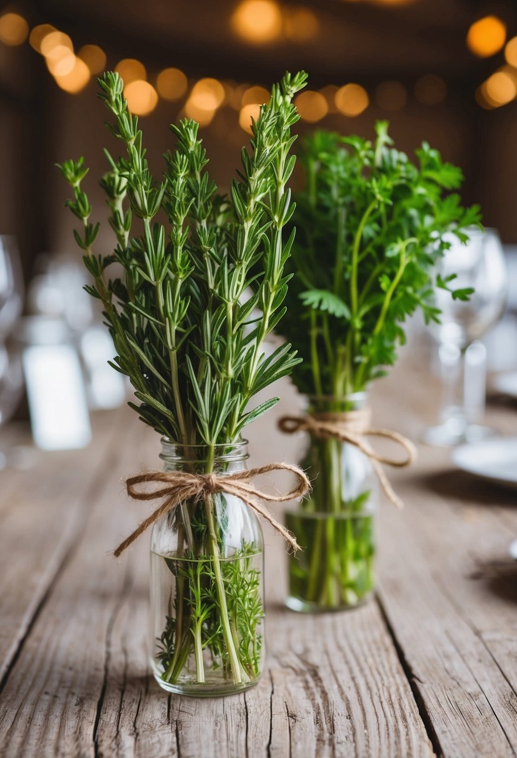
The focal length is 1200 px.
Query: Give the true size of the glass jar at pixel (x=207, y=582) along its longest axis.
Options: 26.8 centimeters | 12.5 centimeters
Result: 12.5 centimeters
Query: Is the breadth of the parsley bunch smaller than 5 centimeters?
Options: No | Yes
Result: No
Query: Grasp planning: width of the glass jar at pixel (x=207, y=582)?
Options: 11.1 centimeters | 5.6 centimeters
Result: 5.6 centimeters
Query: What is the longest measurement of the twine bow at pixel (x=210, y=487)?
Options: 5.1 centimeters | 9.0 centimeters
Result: 9.0 centimeters
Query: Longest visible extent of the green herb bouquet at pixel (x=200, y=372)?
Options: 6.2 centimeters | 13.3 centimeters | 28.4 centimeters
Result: 28.4 centimeters
